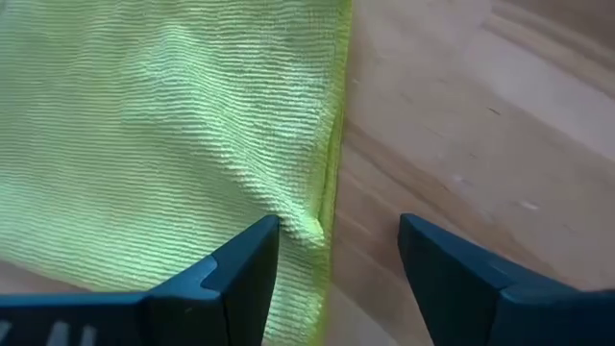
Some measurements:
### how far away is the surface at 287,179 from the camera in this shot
0.126 m.

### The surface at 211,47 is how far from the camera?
0.145 m.

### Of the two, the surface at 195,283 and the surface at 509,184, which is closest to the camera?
The surface at 195,283.

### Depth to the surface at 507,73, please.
0.109 m.

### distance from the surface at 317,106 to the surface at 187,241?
0.080 m.

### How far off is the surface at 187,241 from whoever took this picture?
0.135 m.

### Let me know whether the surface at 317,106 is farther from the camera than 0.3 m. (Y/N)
N.

